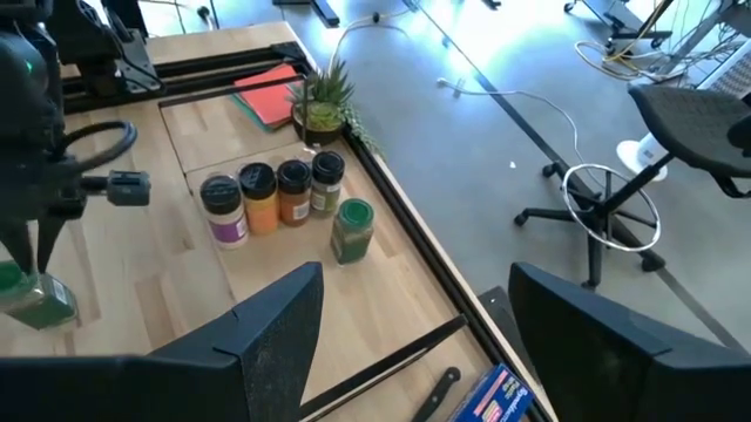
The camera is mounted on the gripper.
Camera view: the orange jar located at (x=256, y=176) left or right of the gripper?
left
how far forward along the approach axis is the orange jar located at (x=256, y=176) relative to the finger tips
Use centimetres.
roughly 36.3 centimetres
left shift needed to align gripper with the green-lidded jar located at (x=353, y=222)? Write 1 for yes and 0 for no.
1
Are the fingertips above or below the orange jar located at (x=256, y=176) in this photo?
below
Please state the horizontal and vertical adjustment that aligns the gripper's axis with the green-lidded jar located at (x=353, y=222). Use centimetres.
left: 4.7 centimetres, then down: 12.2 centimetres
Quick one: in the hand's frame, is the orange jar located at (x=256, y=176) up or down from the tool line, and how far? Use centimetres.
down: 7.0 centimetres
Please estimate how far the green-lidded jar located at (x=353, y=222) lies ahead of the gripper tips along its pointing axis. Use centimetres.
roughly 34.1 centimetres
